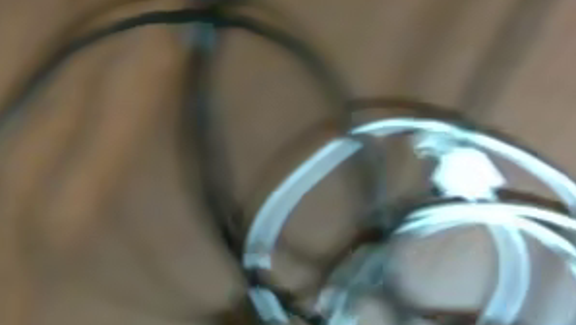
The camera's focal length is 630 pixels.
[request] From this vantage point, how far off is point [62, 2]?
[reply] 22.6 cm
[request] Distance of point [28, 275] from the lens?
[reply] 24.0 cm
[request] What's the depth to point [252, 130]?
[reply] 22.8 cm
[request] Looking at this photo, what's the depth of point [113, 289]?
[reply] 23.8 cm
[request] Please compute the straight-line distance between point [252, 130] and point [113, 289].
[reply] 8.3 cm
[request] What's the camera depth reading for point [172, 80]?
[reply] 22.7 cm
[request] From where this photo was taken, how far away is point [557, 295]?
[reply] 22.8 cm
